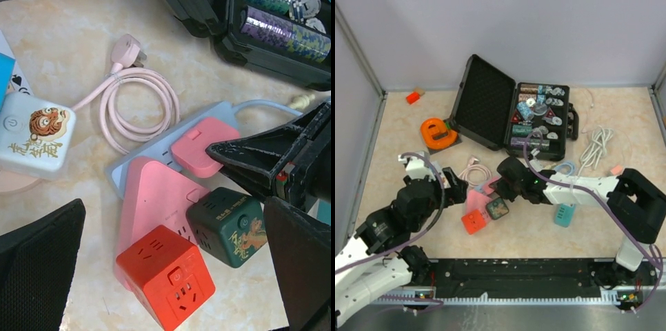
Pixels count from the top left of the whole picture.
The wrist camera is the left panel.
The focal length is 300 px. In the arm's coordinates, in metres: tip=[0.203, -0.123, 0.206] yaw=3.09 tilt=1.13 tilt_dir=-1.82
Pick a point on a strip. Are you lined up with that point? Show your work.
Strip: pixel (121, 174)
Going straight down, the gripper lands at: (108, 219)
Error right in the image ≈ 0.008 m
Error up in the image ≈ 0.045 m
Image right, in the arm's axes = (cos(yaw), sin(yaw)) = (cos(3.09), sin(3.09)) = (-0.999, 0.052)
Image up, in the arm's axes = (-sin(yaw), cos(yaw)) = (-0.052, -0.999)
Move = error right · image right + error up · image up = 0.008 · (-0.999, 0.052) + 0.045 · (-0.052, -0.999) = (-0.010, -0.045) m
Goal = tip + move = (0.203, -0.123) + (-0.010, -0.045) = (0.193, -0.168) m
Length of the move = √((-0.010)² + (-0.045)²) = 0.046 m
Lined up (within 0.02 m)? 0.046 ≥ 0.02, so no
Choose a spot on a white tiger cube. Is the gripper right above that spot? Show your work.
White tiger cube: pixel (34, 134)
Going straight down, the gripper lands at: (108, 219)
Error right in the image ≈ -0.076 m
Error up in the image ≈ 0.060 m
Image right, in the arm's axes = (cos(yaw), sin(yaw)) = (cos(3.09), sin(3.09)) = (-0.999, 0.052)
Image up, in the arm's axes = (-sin(yaw), cos(yaw)) = (-0.052, -0.999)
Move = error right · image right + error up · image up = -0.076 · (-0.999, 0.052) + 0.060 · (-0.052, -0.999) = (0.073, -0.064) m
Goal = tip + move = (0.203, -0.123) + (0.073, -0.064) = (0.276, -0.187) m
Length of the move = √(0.073² + (-0.064)²) = 0.097 m
Lined up (within 0.02 m)? 0.097 ≥ 0.02, so no
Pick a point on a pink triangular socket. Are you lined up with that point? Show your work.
Pink triangular socket: pixel (154, 200)
Going straight down, the gripper lands at: (108, 219)
Error right in the image ≈ 0.036 m
Error up in the image ≈ 0.017 m
Image right, in the arm's axes = (cos(yaw), sin(yaw)) = (cos(3.09), sin(3.09)) = (-0.999, 0.052)
Image up, in the arm's axes = (-sin(yaw), cos(yaw)) = (-0.052, -0.999)
Move = error right · image right + error up · image up = 0.036 · (-0.999, 0.052) + 0.017 · (-0.052, -0.999) = (-0.037, -0.015) m
Goal = tip + move = (0.203, -0.123) + (-0.037, -0.015) = (0.166, -0.138) m
Length of the move = √((-0.037)² + (-0.015)²) = 0.040 m
Lined up (within 0.02 m)? 0.040 ≥ 0.02, so no
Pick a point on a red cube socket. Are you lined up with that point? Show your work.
Red cube socket: pixel (167, 276)
Going straight down, the gripper lands at: (108, 219)
Error right in the image ≈ 0.035 m
Error up in the image ≈ -0.049 m
Image right, in the arm's axes = (cos(yaw), sin(yaw)) = (cos(3.09), sin(3.09)) = (-0.999, 0.052)
Image up, in the arm's axes = (-sin(yaw), cos(yaw)) = (-0.052, -0.999)
Move = error right · image right + error up · image up = 0.035 · (-0.999, 0.052) + (-0.049) · (-0.052, -0.999) = (-0.032, 0.051) m
Goal = tip + move = (0.203, -0.123) + (-0.032, 0.051) = (0.171, -0.072) m
Length of the move = √((-0.032)² + 0.051²) = 0.060 m
Lined up (within 0.02 m)? 0.060 ≥ 0.02, so no
